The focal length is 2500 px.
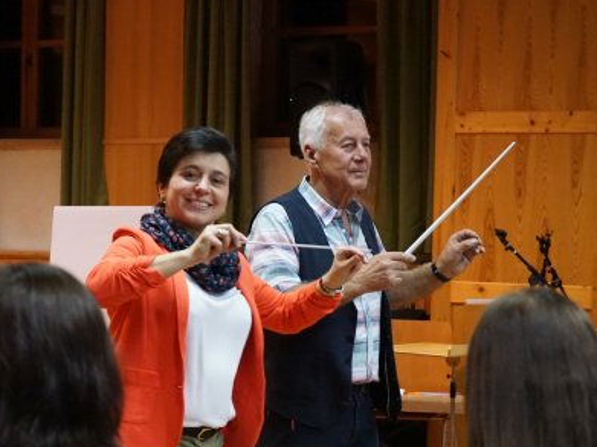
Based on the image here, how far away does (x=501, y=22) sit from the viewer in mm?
11481

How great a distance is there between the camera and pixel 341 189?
6.20 meters

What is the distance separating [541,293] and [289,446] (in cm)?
266

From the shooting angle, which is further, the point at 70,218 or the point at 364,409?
the point at 70,218

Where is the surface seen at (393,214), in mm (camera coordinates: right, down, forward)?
(474, -46, 12516)

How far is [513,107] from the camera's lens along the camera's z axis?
1143 centimetres

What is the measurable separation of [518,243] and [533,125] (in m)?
0.54

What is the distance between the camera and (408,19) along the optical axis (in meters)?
12.4

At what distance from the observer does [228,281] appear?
5.38m

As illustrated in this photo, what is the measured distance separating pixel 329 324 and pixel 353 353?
11cm

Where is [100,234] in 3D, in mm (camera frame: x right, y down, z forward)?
(-606, 33, 7616)

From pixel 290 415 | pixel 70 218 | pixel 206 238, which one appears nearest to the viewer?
pixel 206 238

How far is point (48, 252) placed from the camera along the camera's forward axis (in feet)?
47.5

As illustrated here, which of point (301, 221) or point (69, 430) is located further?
point (301, 221)

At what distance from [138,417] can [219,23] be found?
8.26 m

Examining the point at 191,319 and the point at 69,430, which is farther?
the point at 191,319

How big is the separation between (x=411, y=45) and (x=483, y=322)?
9.19m

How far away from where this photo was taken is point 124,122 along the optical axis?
14.1 m

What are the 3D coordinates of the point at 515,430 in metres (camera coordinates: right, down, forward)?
(0.28, 0.27, 3.20)

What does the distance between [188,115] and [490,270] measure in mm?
2557

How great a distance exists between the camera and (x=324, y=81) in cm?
1261

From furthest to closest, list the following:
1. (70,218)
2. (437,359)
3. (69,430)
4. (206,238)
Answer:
(437,359)
(70,218)
(206,238)
(69,430)

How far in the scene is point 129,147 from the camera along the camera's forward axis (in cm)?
1405
